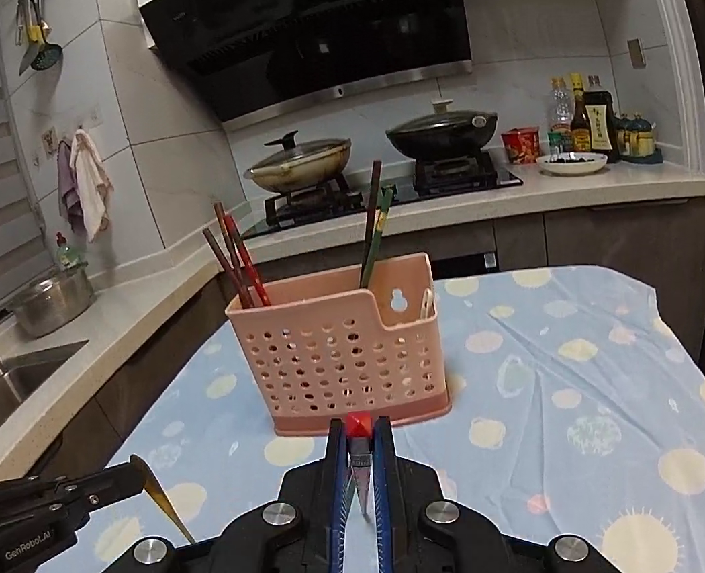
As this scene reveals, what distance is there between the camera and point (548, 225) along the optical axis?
34.10 inches

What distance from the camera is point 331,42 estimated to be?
116.4cm

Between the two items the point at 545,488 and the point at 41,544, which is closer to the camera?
the point at 41,544

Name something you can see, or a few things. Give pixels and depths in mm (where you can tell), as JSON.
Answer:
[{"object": "pink perforated utensil holder", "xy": [340, 363], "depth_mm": 366}, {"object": "sink", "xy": [17, 379], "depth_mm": 749}, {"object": "thin gold-tipped chopstick", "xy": [166, 502]}]

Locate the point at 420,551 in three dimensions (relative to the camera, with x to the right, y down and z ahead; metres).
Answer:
(0.013, 0.049, 0.066)

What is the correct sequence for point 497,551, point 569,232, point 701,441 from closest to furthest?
point 497,551 < point 701,441 < point 569,232

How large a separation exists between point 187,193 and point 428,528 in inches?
50.19

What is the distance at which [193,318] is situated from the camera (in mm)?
908

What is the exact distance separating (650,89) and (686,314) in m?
0.684

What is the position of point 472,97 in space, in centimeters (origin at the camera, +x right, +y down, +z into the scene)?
(40.5, -66.1, 129.6)

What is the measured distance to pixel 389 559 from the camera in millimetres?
65

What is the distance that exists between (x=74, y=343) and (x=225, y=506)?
23.60 inches

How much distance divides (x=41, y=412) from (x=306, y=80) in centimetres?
122.5

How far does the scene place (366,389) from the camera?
0.379 meters

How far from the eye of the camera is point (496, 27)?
118.0 centimetres

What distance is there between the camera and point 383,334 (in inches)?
13.88

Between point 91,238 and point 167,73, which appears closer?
point 91,238

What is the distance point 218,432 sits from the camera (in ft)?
1.432
